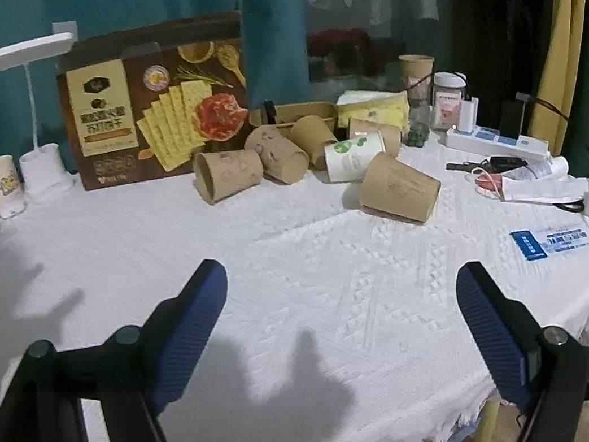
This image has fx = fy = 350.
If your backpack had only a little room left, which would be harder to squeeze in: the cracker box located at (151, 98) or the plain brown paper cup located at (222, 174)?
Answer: the cracker box
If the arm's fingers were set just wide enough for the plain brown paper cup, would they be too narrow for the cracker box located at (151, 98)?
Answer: yes
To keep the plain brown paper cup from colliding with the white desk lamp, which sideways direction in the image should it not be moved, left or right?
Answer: left
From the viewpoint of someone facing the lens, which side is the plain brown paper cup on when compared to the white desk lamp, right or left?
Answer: left
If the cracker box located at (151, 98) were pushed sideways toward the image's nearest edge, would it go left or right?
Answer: left
